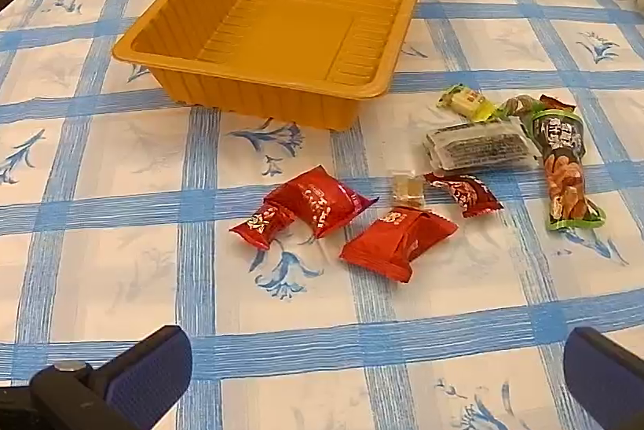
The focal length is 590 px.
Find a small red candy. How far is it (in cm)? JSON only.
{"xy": [403, 233], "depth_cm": 36.7}
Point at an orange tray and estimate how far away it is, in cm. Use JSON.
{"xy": [285, 20], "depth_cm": 55.3}
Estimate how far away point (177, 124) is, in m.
0.453
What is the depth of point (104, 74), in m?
0.488
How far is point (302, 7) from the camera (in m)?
0.568
